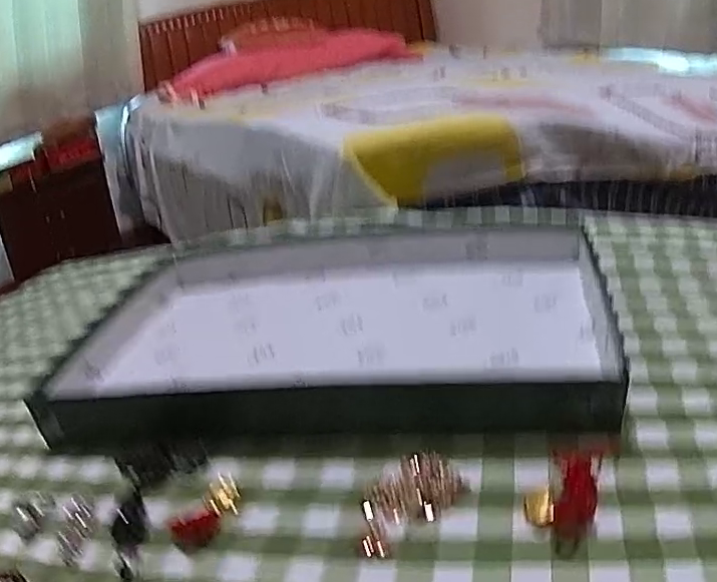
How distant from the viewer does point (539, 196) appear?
2.439ft

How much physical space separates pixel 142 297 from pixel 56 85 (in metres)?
2.232

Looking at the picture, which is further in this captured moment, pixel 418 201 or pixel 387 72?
pixel 387 72

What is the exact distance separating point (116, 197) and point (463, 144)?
2.085 meters

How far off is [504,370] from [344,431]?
9.6 cm

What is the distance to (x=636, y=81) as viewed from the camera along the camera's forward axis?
1199 millimetres

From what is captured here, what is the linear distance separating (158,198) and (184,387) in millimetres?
1612

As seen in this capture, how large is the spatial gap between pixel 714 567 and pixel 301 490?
0.582 feet

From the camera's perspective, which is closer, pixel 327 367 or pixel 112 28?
pixel 327 367

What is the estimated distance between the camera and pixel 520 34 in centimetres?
240.0

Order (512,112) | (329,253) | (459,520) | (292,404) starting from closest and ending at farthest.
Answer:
(459,520)
(292,404)
(329,253)
(512,112)

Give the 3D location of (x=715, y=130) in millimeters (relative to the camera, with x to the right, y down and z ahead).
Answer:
(602, -323, 944)

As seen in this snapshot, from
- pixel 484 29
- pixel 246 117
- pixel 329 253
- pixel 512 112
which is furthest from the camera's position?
pixel 484 29

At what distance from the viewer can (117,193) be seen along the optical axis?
2.428 m

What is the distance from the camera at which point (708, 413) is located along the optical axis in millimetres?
264

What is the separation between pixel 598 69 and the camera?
58.18 inches

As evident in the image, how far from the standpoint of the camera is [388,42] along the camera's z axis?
7.661ft

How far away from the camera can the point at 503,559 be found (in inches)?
8.14

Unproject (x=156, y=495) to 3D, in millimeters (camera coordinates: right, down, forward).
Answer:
(-102, 92, 279)

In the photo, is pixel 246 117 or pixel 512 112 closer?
pixel 512 112

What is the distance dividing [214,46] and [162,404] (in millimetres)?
2518

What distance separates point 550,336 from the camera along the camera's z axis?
1.141ft

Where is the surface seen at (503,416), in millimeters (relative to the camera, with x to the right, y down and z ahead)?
(65, 56, 265)
